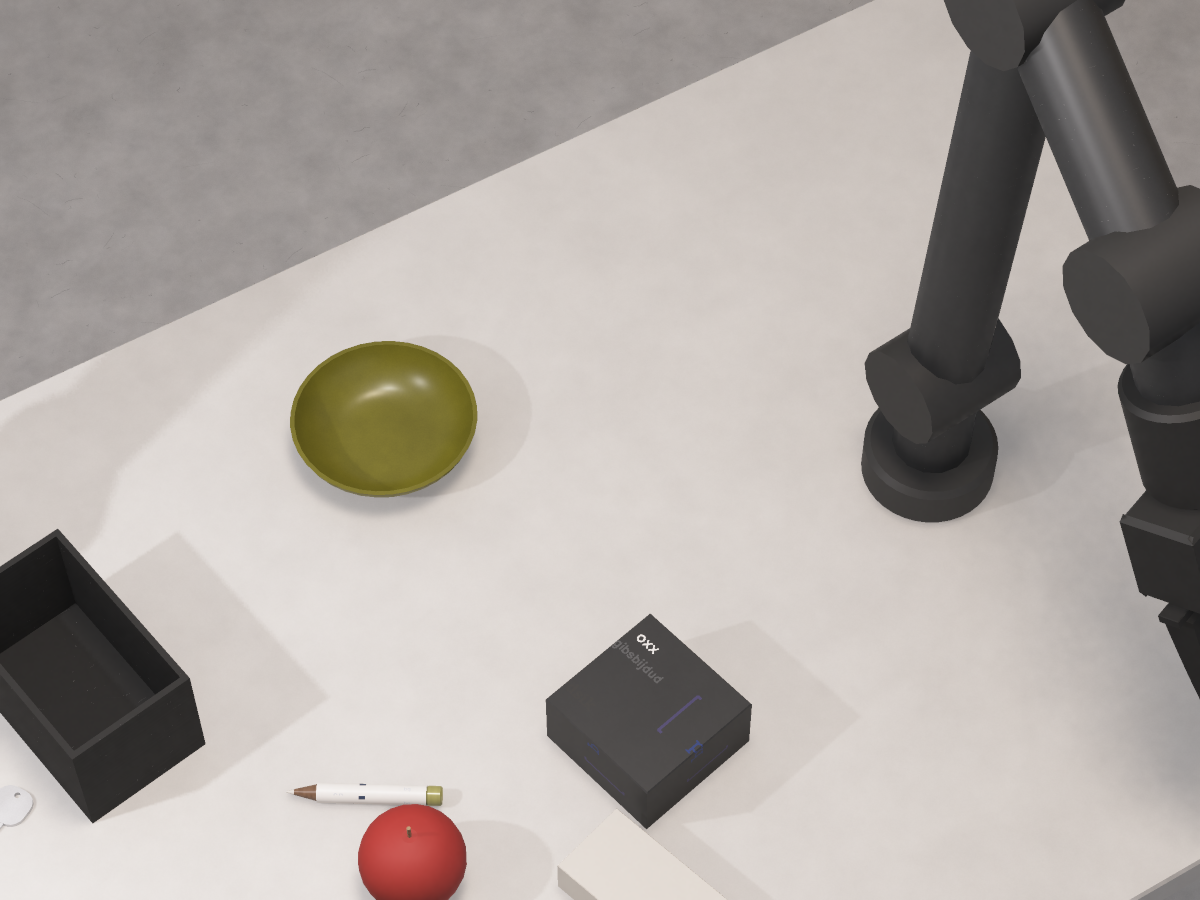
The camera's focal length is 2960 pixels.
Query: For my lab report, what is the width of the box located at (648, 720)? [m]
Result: 0.10 meters
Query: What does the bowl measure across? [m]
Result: 0.12 meters
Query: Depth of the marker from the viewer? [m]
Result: 1.84 meters
